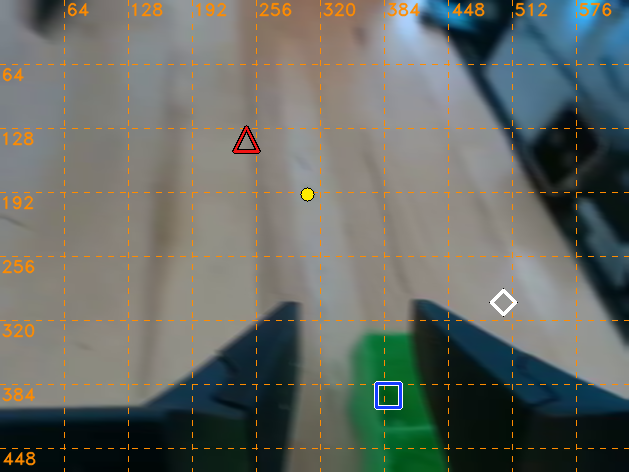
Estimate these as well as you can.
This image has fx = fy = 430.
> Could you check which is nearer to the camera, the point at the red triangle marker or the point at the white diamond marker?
The point at the white diamond marker
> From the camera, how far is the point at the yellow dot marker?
24 centimeters
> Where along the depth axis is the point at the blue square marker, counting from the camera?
17 centimeters
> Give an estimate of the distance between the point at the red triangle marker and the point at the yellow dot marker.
5 centimeters
